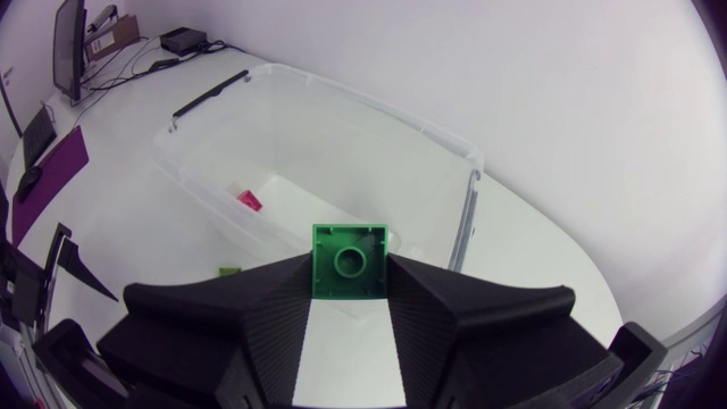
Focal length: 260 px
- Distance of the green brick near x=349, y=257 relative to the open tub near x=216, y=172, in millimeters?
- The straight-line distance between the open tub near x=216, y=172 and the green brick near x=349, y=257 is 240 mm.
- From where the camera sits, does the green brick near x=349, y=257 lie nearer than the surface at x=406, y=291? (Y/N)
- N
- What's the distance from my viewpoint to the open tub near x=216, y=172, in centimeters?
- Looking through the camera, the open tub near x=216, y=172 is about 27.3 cm away.
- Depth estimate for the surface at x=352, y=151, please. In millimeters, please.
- The surface at x=352, y=151 is at a depth of 298 mm.
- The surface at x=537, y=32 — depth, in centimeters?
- The surface at x=537, y=32 is at a depth of 27.5 cm.
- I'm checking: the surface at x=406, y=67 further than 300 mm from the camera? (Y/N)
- Y
